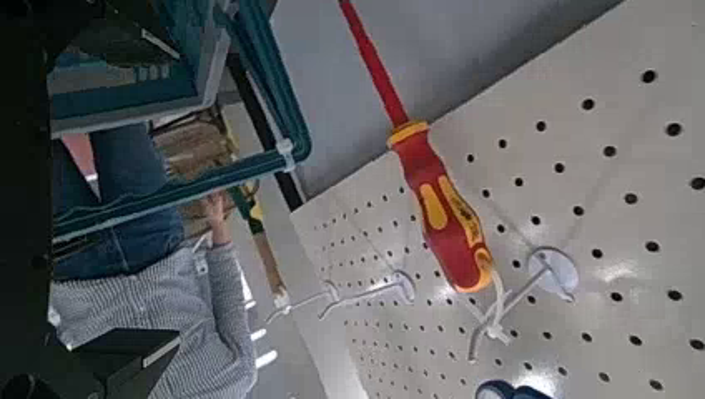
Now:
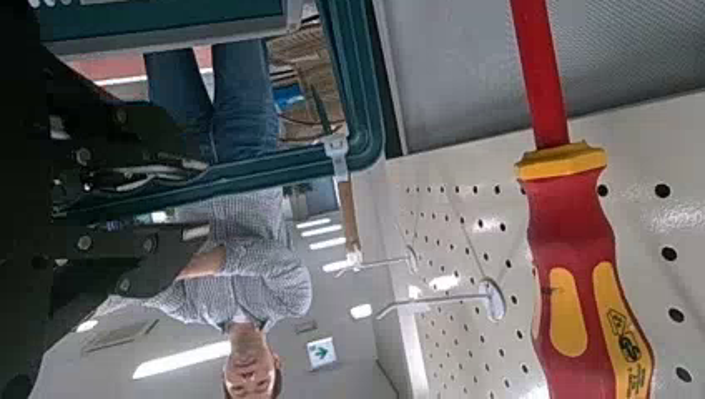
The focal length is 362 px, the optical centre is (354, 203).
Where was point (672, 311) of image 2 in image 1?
[499, 226]
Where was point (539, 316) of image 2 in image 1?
[422, 218]
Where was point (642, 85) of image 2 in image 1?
[446, 108]
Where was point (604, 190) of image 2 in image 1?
hidden
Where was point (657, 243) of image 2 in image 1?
[479, 188]
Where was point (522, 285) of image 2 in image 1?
[420, 262]
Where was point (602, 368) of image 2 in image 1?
[457, 226]
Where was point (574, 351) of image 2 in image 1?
[442, 225]
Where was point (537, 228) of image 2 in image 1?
[407, 168]
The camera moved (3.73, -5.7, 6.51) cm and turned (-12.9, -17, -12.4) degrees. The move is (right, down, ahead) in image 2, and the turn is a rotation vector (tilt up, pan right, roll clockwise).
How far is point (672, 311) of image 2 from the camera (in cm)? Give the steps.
In image 1: (499, 226)
Lens distortion: small
Without the rotation = (499, 226) rotated by (12.9, 17, 12.4) degrees = (644, 191)
Shift in y = 191 - 311 = -120 px
Pixels from centre = 191 - 203 = -12 px
Depth = (focal length * move down - pixels from centre * move ahead) / shift = (362 * (-5.7) - (-12) * 6.51) / (-120) = (-2063.4 - (-78.12)) / (-120) = -1985.28 / (-120) = 16.5 cm
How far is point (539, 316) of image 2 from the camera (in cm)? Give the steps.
In image 1: (422, 218)
Lens distortion: small
Without the rotation = (422, 218) rotated by (12.9, 17, 12.4) degrees = (549, 162)
Shift in y = 162 - 316 = -154 px
Pixels from centre = 162 - 203 = -41 px
Depth = (focal length * move down - pixels from centre * move ahead) / shift = (362 * (-5.7) - (-41) * 6.51) / (-154) = (-2063.4 - (-266.91)) / (-154) = -1796.49 / (-154) = 11.7 cm
